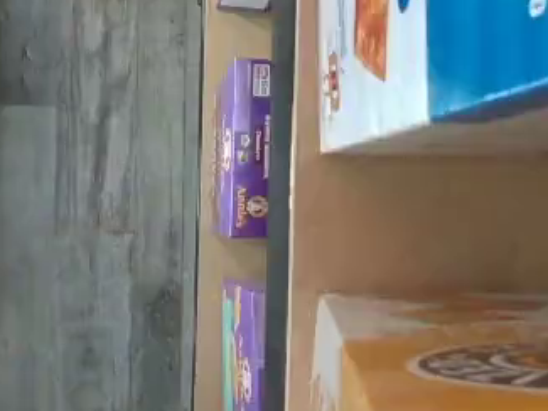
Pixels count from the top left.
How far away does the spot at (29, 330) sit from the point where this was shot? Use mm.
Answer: 1017
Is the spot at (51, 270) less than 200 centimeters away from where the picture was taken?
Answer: yes
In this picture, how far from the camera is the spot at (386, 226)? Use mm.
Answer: 331
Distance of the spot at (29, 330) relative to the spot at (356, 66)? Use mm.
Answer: 808
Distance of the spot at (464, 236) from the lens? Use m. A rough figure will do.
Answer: 0.33
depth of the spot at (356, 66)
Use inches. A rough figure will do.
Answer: 10
